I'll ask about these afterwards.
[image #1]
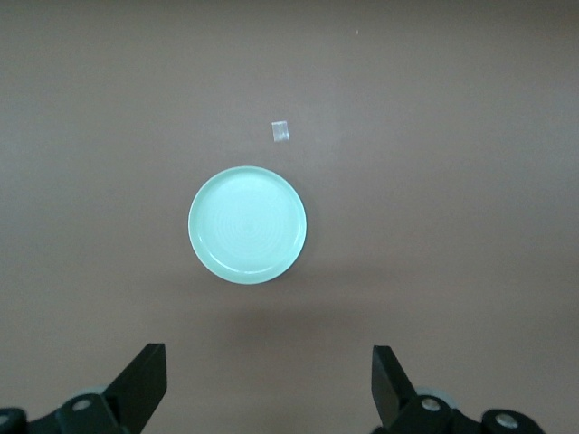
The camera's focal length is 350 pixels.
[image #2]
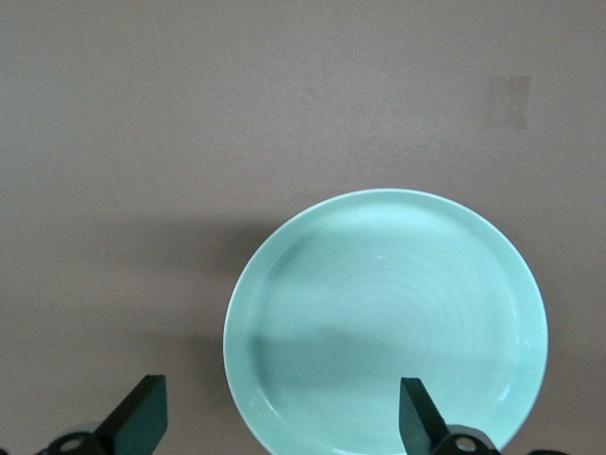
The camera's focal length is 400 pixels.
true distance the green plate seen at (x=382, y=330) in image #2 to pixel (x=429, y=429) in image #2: 12 cm
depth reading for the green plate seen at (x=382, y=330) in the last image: 24 cm
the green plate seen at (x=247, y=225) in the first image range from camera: 56 cm
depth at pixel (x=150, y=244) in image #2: 24 cm
